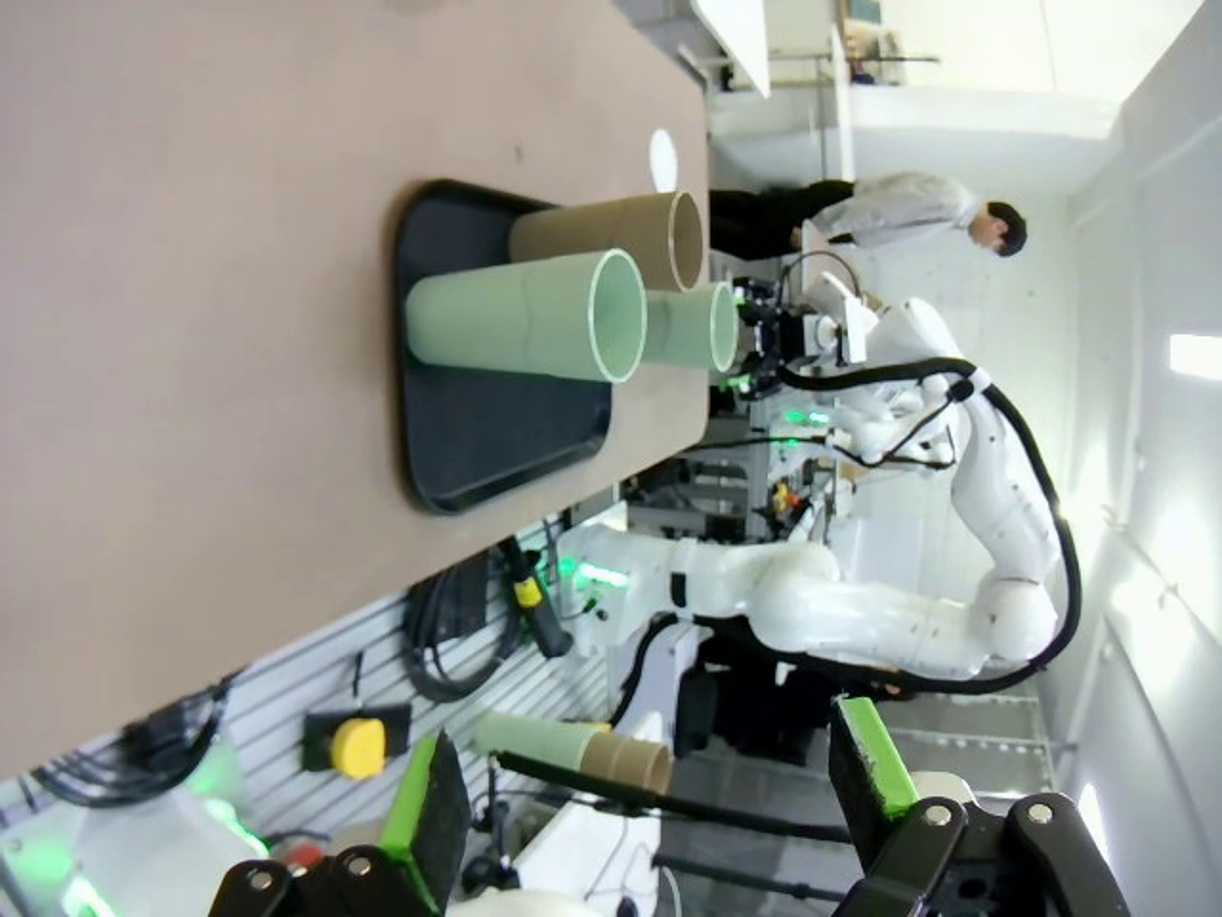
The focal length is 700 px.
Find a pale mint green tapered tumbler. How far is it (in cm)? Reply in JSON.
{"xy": [554, 316], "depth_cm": 41.8}
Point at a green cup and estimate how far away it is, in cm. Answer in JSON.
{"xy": [694, 325], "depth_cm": 62.8}
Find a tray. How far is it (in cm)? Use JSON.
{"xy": [485, 434], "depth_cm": 59.5}
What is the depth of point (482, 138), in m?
0.542
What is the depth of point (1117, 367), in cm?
349.2
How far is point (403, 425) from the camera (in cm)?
48.9
